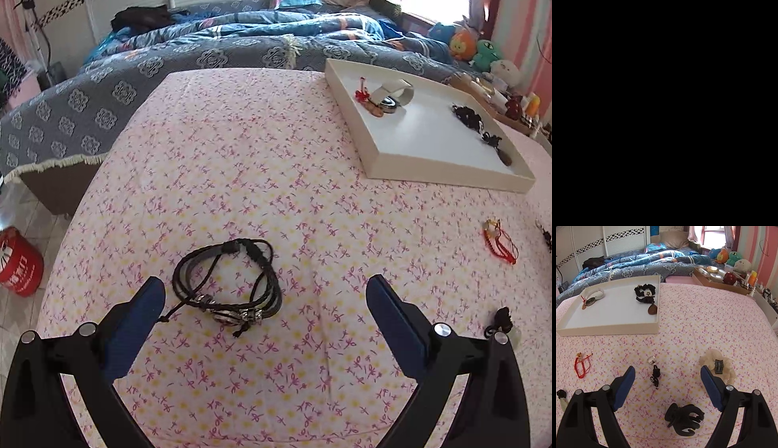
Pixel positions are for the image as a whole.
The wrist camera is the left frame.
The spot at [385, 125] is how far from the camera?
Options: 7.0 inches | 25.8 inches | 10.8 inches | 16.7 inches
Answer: 10.8 inches
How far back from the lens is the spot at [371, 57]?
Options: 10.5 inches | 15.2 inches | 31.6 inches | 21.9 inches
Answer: 21.9 inches
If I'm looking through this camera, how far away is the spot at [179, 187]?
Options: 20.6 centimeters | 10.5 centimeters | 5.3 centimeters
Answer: 20.6 centimeters
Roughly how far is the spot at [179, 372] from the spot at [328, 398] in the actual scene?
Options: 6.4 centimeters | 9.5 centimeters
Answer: 9.5 centimeters
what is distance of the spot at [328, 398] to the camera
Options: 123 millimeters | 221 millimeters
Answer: 123 millimeters
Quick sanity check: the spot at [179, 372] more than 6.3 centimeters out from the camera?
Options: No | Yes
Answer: Yes
